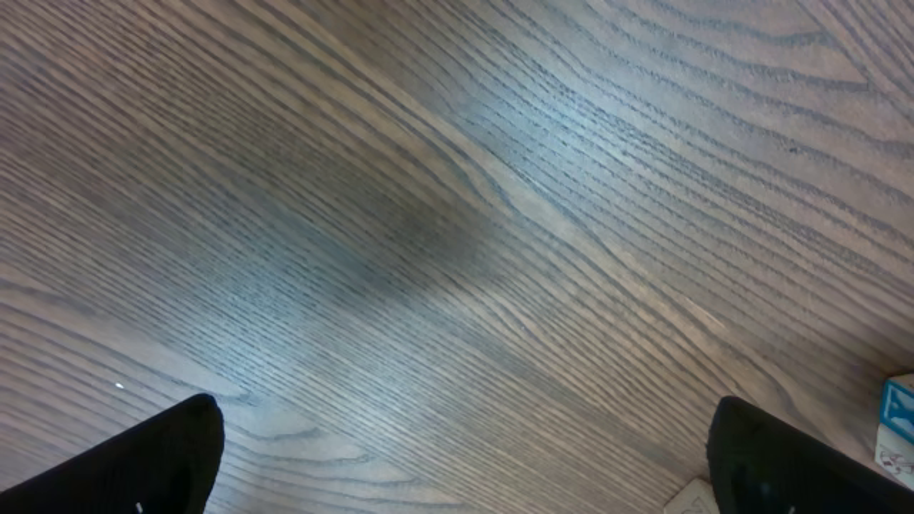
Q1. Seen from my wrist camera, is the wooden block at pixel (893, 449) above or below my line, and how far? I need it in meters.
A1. Down: 0.137 meters

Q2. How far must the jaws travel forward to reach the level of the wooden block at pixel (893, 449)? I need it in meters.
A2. 0.114 meters

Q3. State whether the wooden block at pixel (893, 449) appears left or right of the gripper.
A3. Right

